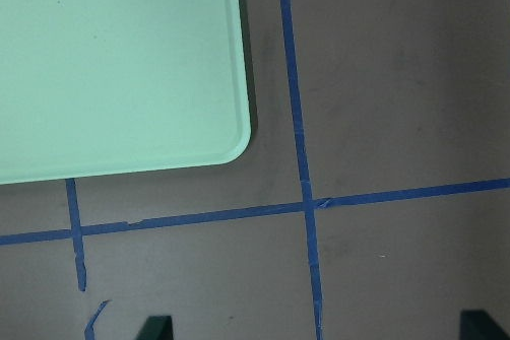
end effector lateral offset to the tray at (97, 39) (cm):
20.2 left
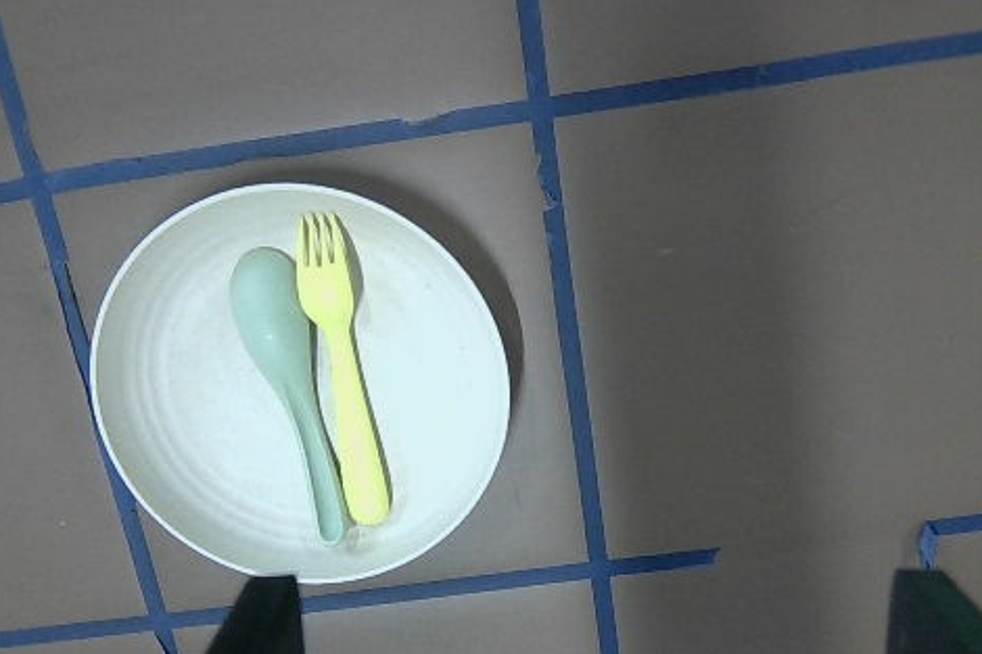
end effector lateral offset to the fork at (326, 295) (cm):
10.8 left
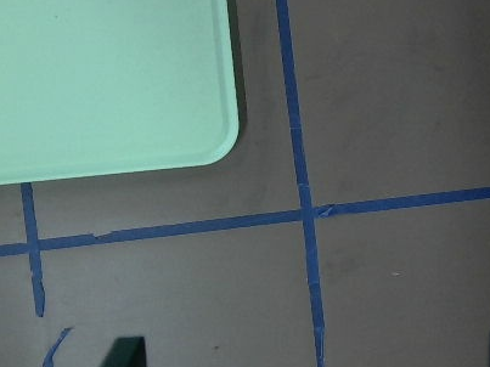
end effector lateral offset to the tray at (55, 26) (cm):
20.6 left
